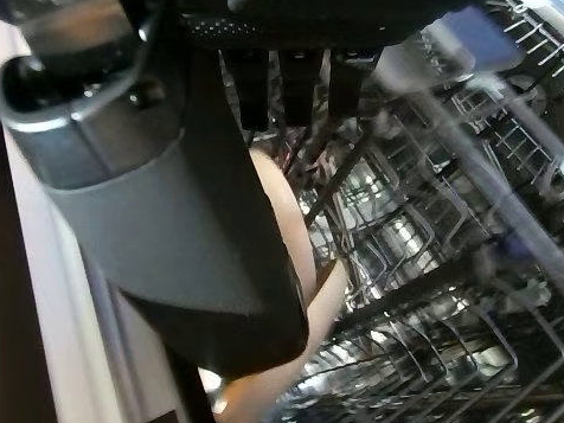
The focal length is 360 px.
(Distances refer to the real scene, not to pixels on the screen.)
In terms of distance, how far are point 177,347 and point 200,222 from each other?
0.144 ft

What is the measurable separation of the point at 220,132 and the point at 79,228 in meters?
0.031

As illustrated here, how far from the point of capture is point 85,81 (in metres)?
0.048

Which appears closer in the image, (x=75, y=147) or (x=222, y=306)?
(x=75, y=147)

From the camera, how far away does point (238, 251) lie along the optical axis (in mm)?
70

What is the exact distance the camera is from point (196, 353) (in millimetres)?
90

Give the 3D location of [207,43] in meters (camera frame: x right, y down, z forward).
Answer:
(-0.013, -0.030, 0.062)

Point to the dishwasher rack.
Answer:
(461, 302)

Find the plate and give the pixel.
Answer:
(295,242)

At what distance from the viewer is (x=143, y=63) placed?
0.156 feet

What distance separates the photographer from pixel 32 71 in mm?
51

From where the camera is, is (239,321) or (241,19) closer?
(241,19)

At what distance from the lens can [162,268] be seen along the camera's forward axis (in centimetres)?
6.8

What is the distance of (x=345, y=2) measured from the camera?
0.055 meters

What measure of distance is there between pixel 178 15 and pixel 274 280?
5.6 cm

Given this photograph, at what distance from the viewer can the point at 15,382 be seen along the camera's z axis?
0.414 feet

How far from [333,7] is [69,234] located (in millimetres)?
105

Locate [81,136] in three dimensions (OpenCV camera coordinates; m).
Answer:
(-0.028, -0.010, 0.048)
